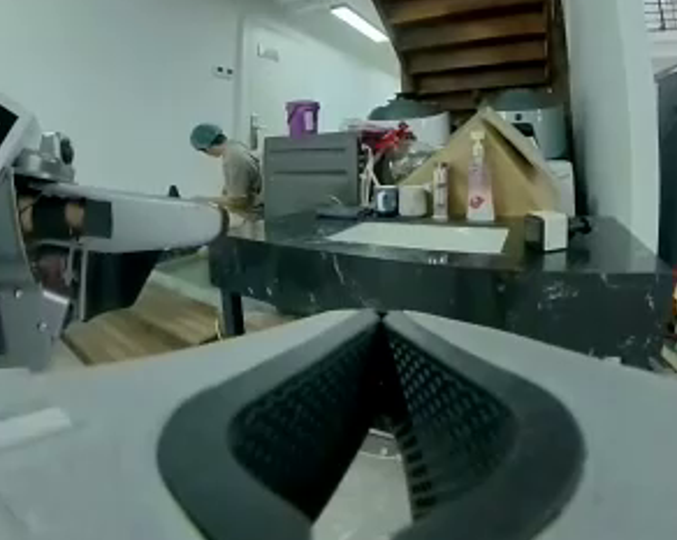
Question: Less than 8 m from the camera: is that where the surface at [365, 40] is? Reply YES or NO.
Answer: YES

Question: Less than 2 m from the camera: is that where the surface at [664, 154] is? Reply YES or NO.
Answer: YES

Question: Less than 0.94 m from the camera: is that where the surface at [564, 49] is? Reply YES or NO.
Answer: NO

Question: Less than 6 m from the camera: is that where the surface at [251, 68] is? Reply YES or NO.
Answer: YES

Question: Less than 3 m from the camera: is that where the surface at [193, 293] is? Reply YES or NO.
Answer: YES

